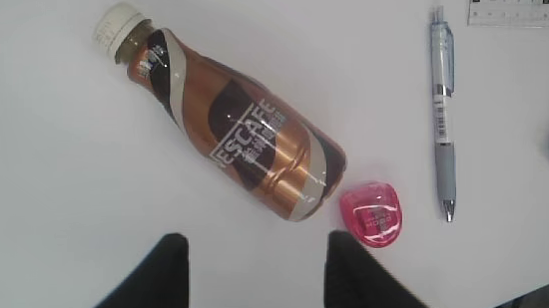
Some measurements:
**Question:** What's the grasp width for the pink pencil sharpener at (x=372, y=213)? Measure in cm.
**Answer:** 3.9 centimetres

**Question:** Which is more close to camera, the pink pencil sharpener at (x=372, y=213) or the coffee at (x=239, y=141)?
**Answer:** The coffee

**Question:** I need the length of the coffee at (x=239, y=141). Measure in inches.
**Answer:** 6.5 inches

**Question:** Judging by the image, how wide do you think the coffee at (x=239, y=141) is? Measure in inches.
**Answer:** 2.0 inches

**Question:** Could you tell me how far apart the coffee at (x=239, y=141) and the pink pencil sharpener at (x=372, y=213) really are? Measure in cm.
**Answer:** 11.3 centimetres

